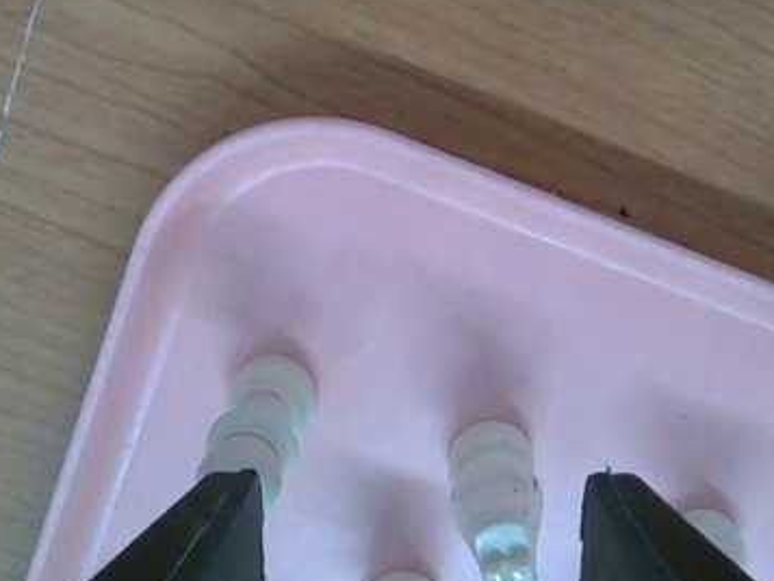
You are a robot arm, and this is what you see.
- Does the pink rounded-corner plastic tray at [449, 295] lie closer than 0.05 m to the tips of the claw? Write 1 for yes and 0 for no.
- 0
